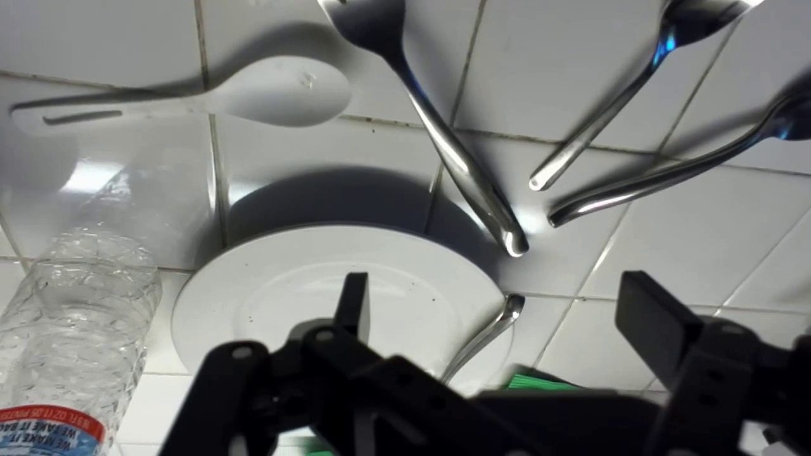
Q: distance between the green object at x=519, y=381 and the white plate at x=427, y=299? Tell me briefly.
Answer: 12 centimeters
